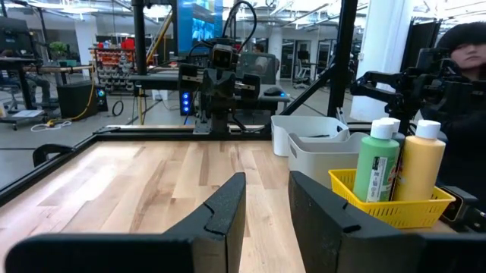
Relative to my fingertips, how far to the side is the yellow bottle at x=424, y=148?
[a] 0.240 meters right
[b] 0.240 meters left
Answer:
[a] 0.240 meters right
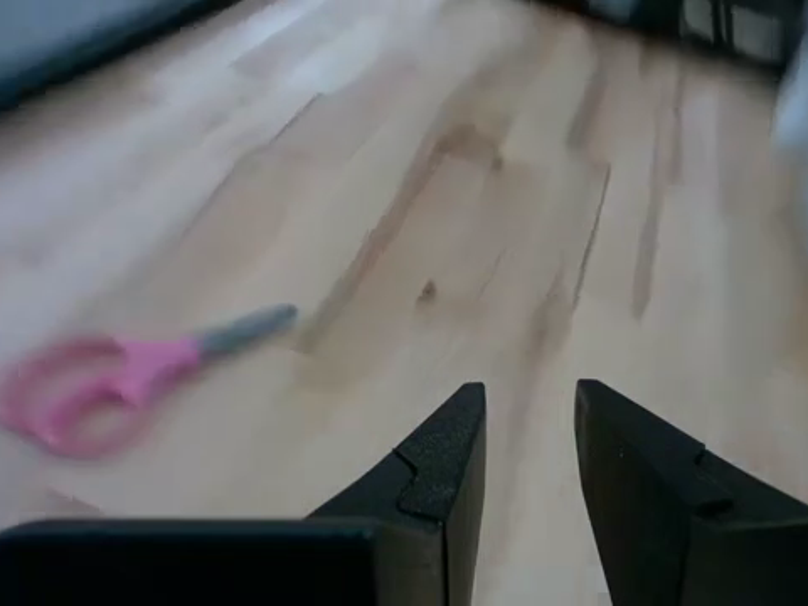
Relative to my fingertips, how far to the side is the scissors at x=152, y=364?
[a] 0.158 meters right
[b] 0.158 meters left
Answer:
[b] 0.158 meters left
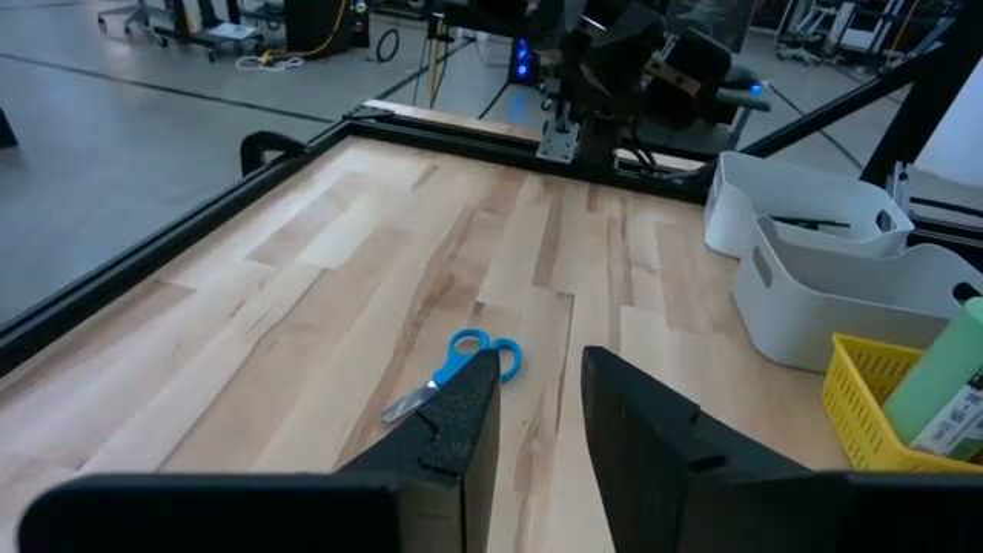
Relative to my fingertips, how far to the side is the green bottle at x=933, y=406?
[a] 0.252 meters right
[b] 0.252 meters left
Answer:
[a] 0.252 meters right
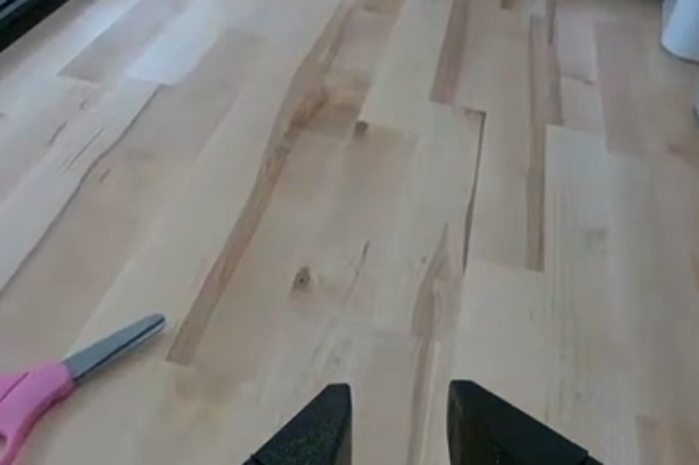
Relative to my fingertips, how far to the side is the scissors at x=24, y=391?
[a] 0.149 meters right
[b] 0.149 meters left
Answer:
[b] 0.149 meters left
